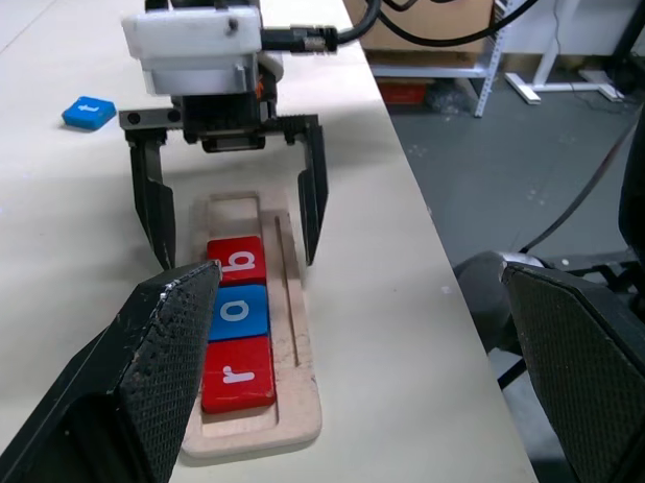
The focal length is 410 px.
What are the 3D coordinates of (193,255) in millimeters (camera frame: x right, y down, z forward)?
(-74, 8, 239)

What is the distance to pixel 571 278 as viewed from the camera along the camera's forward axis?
0.083 metres

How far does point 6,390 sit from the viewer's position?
0.599ft

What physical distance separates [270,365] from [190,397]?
110 mm

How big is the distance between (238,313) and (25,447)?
0.154 metres

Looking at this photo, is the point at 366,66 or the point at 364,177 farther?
the point at 366,66

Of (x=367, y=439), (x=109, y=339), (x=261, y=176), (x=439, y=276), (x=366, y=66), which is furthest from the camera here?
(x=366, y=66)

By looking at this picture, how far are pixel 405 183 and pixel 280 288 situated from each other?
0.436ft

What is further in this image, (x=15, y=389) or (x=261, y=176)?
(x=261, y=176)

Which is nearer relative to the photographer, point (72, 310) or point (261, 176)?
point (72, 310)

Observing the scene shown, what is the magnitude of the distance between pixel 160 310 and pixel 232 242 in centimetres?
17.2

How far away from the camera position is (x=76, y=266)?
0.232m

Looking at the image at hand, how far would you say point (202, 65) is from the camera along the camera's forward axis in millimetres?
147

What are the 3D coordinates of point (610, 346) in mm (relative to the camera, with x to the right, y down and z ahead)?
(45, 17, 65)

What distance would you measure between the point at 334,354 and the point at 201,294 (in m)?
0.125

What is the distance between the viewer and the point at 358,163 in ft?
1.040

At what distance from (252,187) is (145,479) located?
0.779 ft

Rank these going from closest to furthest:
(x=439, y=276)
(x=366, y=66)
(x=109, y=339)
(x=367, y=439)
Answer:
(x=109, y=339)
(x=367, y=439)
(x=439, y=276)
(x=366, y=66)

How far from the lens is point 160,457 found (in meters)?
0.067

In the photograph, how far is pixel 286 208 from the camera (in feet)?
0.888

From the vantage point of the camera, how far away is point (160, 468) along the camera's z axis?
6.7cm

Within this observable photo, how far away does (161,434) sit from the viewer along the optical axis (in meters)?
0.068

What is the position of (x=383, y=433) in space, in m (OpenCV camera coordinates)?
(0.026, 0.082, 0.176)
